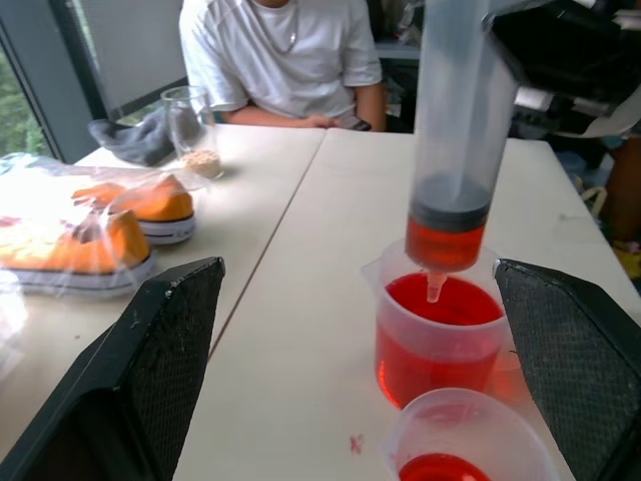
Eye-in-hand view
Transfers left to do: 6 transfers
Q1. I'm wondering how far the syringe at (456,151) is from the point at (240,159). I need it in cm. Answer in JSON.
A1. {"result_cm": 50.5}

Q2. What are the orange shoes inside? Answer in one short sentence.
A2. The orange shoes are in a clear plastic bag.

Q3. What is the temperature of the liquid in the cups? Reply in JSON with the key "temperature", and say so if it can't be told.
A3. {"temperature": "can't tell from the photo"}

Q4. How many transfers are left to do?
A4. 6 transfers

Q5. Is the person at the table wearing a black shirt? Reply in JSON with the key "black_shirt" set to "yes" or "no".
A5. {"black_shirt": "no"}

